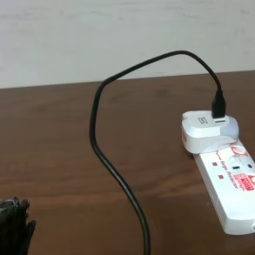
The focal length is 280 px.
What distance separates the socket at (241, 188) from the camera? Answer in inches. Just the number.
11.3
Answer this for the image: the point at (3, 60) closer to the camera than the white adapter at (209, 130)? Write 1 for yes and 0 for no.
0
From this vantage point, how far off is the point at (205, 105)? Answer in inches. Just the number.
19.7
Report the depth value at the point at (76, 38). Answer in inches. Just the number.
22.7
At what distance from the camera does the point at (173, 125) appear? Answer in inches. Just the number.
17.8
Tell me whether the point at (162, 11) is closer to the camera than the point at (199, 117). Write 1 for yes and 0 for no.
0
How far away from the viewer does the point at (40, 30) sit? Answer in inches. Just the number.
22.3
